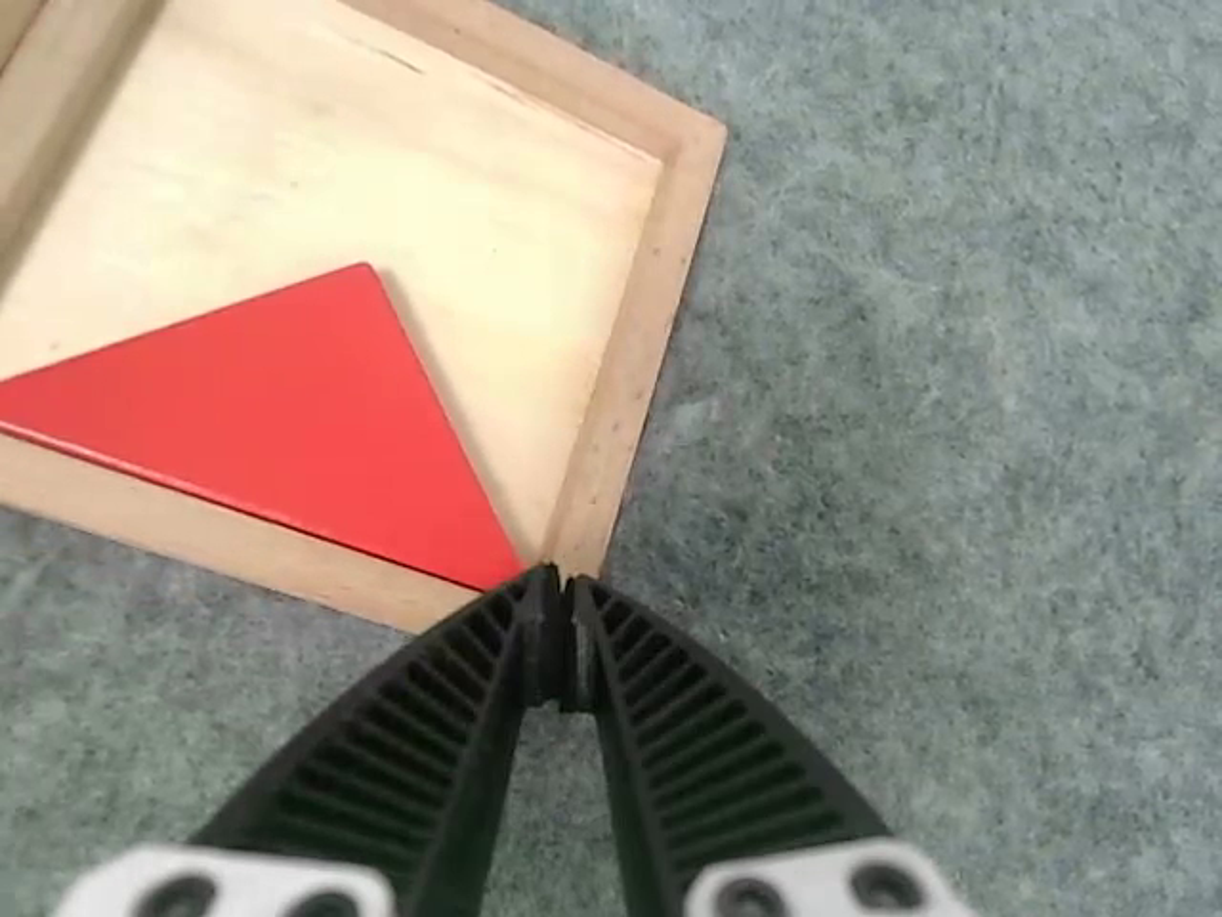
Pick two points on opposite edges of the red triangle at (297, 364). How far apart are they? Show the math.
True size ≈ 4.4 cm
Endpoints: (248, 513), (328, 274)
Size in the image = √((328 - 248)² + (513 - 274)²) = 252 px
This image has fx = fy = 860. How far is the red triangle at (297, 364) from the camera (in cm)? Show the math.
Depth = focal length × true size / size in the image = 860 × 4.4 / 252 = 15.0 cm
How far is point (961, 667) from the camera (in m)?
0.190
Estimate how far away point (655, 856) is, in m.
0.079
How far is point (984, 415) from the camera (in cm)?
20.6
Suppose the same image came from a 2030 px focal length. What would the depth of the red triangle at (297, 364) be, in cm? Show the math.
Depth = focal length × true size / size in the image = 2030 × 4.4 / 252 = 35.4 cm
